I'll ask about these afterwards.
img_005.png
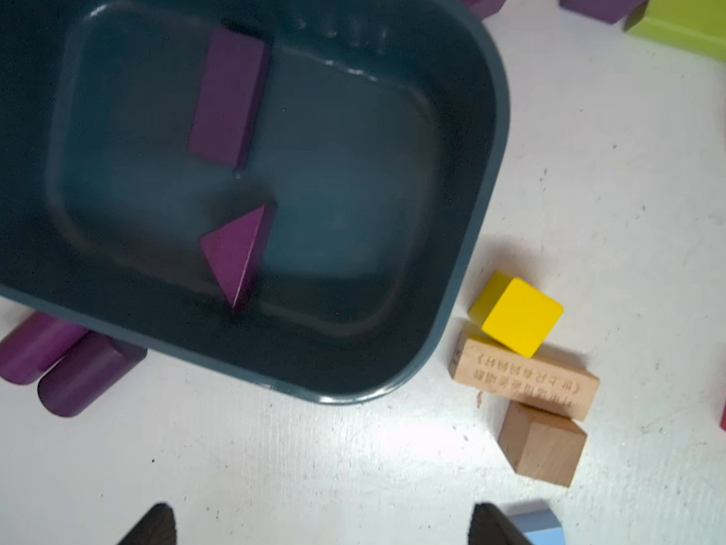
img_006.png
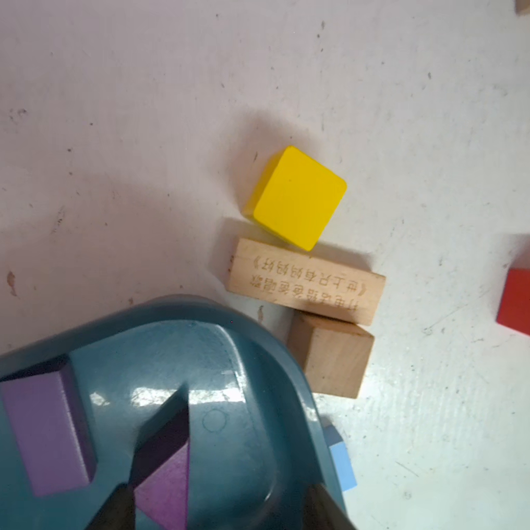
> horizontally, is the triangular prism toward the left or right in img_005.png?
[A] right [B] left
[B] left
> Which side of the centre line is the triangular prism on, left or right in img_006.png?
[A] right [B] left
[B] left
